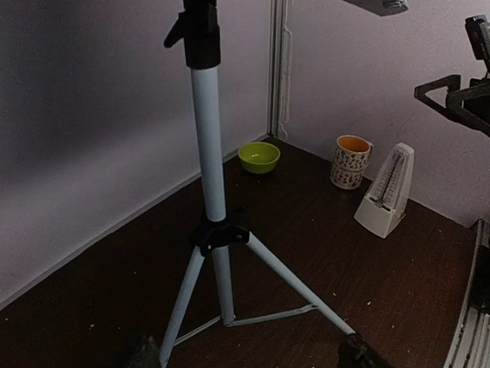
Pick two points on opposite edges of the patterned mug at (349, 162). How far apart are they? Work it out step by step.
Actual span ≈ 8.7 cm
Edges: (333, 159), (367, 166)
Span in pixels = √((367 - 333)² + (166 - 159)²) = 35 px
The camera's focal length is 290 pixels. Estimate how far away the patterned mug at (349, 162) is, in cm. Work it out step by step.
Distance from the camera = focal length · actual span / span in pixels = 290 · 8.7 / 35 = 72.1 cm
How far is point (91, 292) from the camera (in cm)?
49.8
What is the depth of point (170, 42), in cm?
15.2
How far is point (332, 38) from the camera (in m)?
0.698
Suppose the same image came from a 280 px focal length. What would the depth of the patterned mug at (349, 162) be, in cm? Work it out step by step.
Distance from the camera = focal length · actual span / span in pixels = 280 · 8.7 / 35 = 69.6 cm
